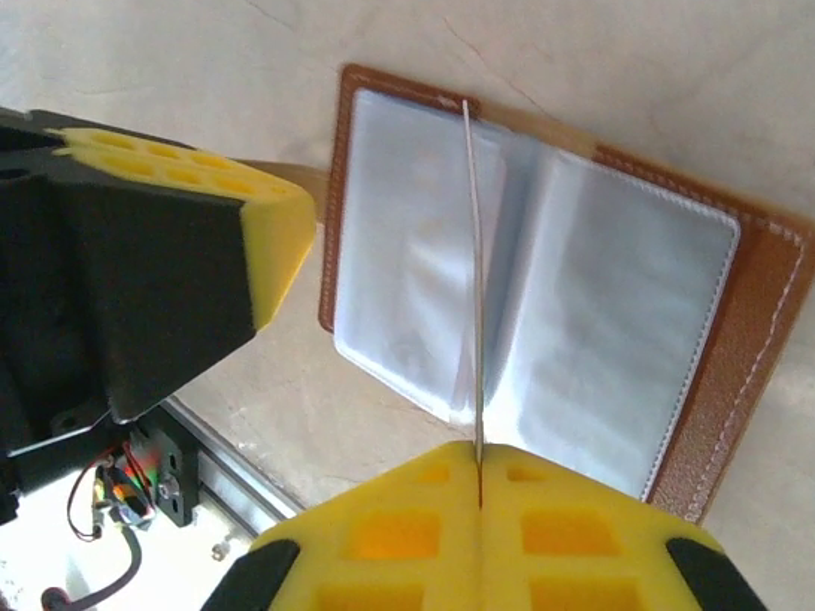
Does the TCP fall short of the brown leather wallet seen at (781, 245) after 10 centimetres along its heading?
no
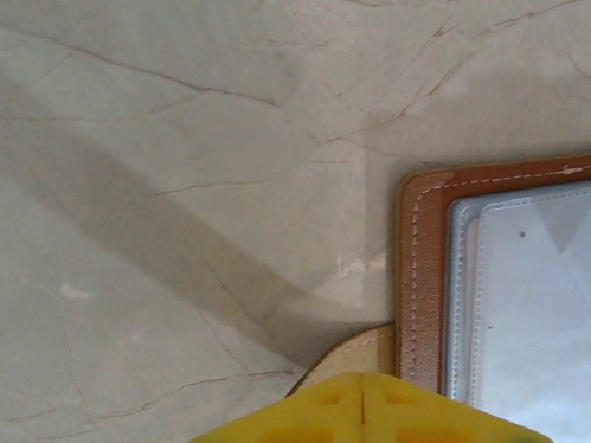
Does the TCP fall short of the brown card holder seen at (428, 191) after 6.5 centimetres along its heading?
no
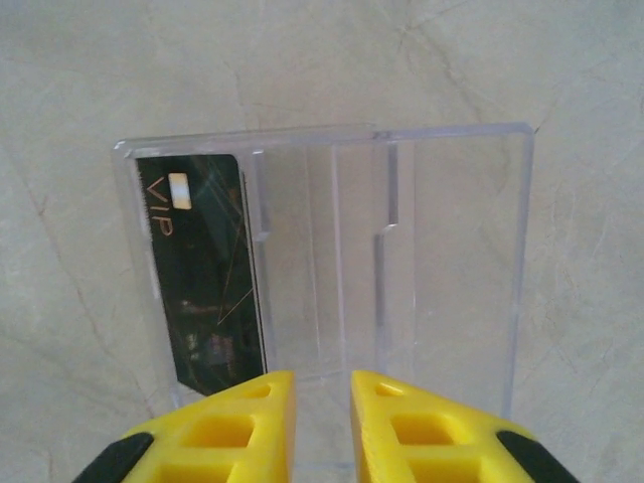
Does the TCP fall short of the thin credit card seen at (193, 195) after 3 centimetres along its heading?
yes
